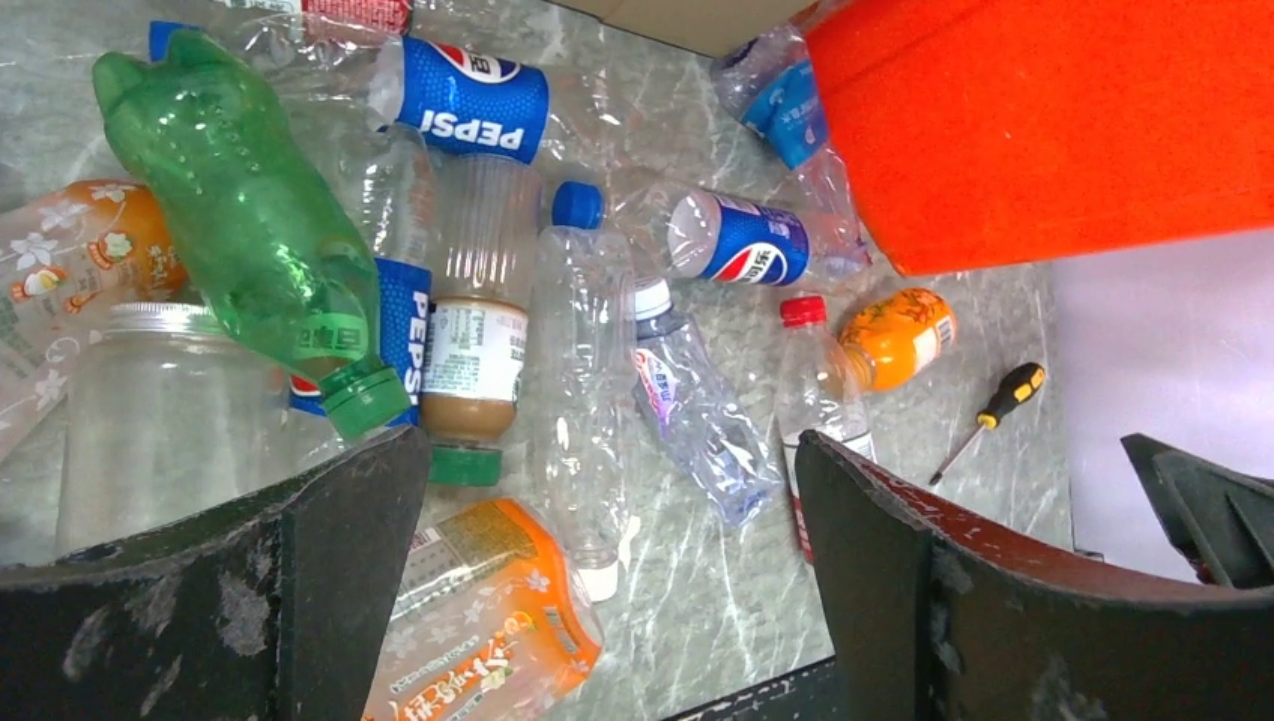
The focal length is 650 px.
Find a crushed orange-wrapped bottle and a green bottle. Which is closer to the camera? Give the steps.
Crushed orange-wrapped bottle: pixel (481, 618), depth ≈ 29.6 cm
Green bottle: pixel (241, 211), depth ≈ 22.6 cm
Compare the depths: 22.6 < 29.6
Closer: green bottle
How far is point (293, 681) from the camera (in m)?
0.092
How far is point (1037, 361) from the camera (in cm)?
71.5
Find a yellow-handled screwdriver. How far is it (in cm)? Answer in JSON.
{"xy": [992, 418], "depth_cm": 63.2}
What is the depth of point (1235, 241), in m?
0.657
